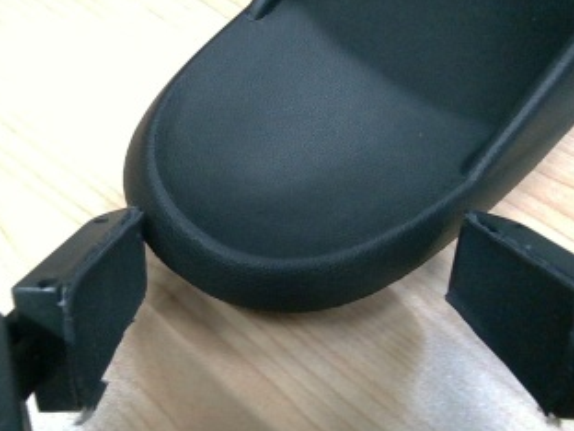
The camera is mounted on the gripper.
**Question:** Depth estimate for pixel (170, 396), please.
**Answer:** Close to 9.5 centimetres.

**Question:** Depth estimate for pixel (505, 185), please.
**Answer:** Close to 9.8 centimetres.

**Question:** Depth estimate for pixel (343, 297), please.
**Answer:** Close to 8.7 centimetres.

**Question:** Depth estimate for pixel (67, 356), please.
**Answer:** Close to 6.0 centimetres.

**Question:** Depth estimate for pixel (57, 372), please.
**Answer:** Close to 6.1 centimetres.

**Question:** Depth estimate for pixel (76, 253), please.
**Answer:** Close to 6.8 centimetres.

